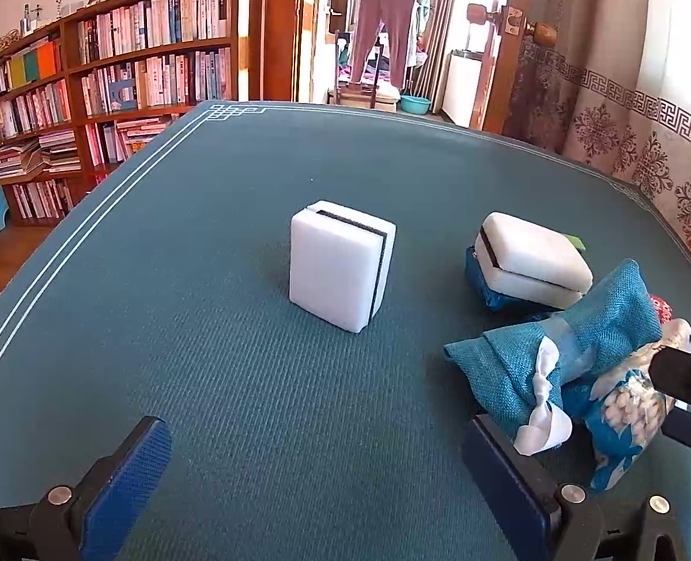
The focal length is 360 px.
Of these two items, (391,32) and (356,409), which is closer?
(356,409)

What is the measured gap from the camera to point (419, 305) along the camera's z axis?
20.1cm

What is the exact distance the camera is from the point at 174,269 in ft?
0.66

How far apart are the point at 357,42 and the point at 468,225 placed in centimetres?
262.2

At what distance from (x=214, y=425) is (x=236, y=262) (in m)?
0.11

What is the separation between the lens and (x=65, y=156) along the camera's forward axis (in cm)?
125.1

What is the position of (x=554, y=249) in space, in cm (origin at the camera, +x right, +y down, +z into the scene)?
(11.7, -2.0, 17.4)

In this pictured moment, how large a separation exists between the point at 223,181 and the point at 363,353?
20.6cm

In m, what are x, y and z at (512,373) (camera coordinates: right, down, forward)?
(0.069, 0.036, 0.131)

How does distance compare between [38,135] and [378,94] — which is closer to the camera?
[38,135]

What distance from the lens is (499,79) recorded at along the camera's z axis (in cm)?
54.4

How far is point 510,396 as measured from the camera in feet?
0.42

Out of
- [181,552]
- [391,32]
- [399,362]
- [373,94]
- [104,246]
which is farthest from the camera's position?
[373,94]

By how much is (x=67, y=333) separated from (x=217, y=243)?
11.3 cm

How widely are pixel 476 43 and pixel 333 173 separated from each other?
3.77 metres

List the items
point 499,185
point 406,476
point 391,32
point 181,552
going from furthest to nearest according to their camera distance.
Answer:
point 391,32
point 499,185
point 406,476
point 181,552

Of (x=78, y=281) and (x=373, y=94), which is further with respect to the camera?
(x=373, y=94)

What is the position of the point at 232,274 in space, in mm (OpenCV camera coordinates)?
(-67, -4, 204)

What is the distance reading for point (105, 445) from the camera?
0.12 m

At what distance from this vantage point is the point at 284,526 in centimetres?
10.7

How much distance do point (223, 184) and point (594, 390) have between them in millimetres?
300

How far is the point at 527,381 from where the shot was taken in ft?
0.42

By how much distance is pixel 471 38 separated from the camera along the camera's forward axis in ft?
9.79
